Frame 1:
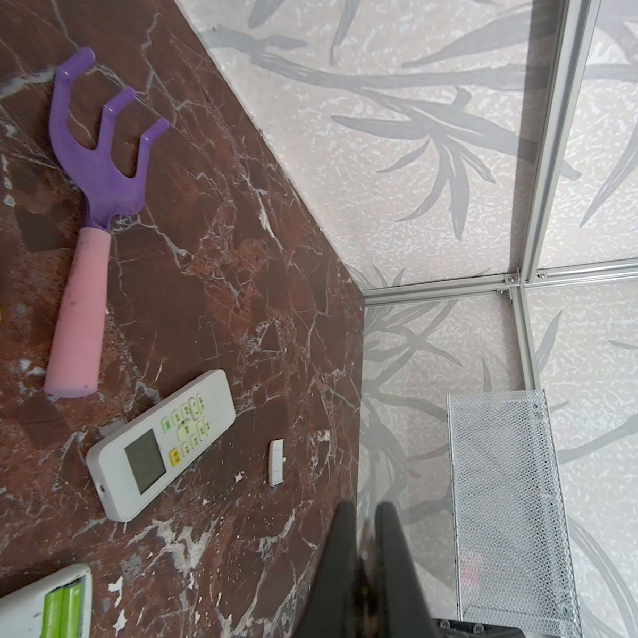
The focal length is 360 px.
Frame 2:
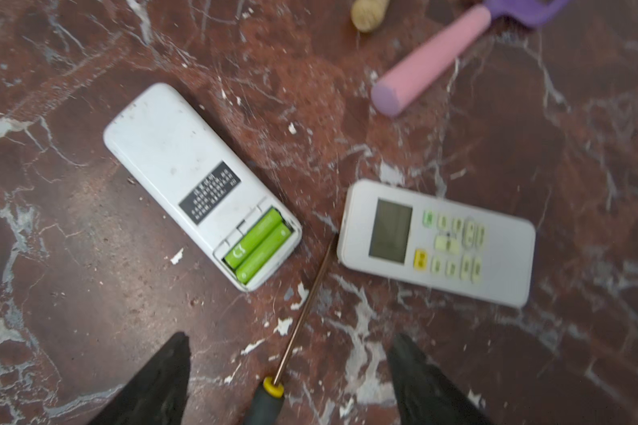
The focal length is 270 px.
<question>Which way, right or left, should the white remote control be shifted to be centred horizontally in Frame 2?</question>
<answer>Right</answer>
